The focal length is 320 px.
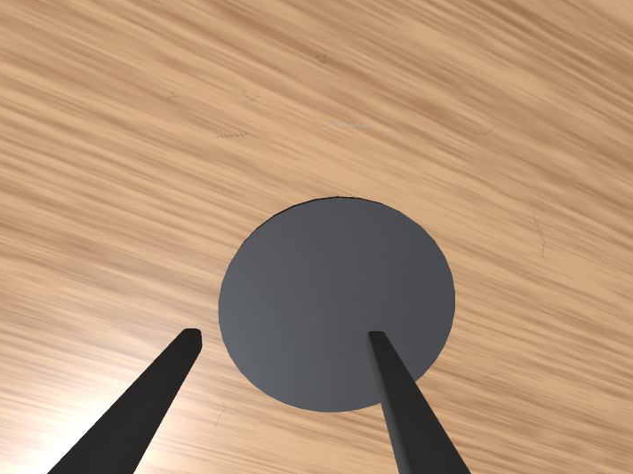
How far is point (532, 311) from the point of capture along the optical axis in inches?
5.24

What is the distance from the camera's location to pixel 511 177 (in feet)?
0.384

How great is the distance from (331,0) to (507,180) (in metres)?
0.087

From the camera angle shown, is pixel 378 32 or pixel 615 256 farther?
pixel 615 256

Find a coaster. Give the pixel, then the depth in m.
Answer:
(332, 300), 0.123 m

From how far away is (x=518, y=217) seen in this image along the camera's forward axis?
12.1 centimetres

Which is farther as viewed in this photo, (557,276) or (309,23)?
(557,276)

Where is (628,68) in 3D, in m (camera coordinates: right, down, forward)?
(0.108, -0.058, 0.109)

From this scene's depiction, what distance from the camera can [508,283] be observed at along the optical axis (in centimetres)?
12.9

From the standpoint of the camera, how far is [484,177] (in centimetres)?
11.7

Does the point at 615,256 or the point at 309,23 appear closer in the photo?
the point at 309,23

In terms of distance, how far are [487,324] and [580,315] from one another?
4.1 centimetres

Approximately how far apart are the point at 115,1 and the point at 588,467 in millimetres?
280

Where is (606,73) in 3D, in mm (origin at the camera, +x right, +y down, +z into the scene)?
(100, -57, 109)

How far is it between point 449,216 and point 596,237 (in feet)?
0.201

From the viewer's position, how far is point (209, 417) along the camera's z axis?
14.0 centimetres

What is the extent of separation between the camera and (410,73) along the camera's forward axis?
0.347ft

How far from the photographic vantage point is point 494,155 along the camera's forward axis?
0.115 m
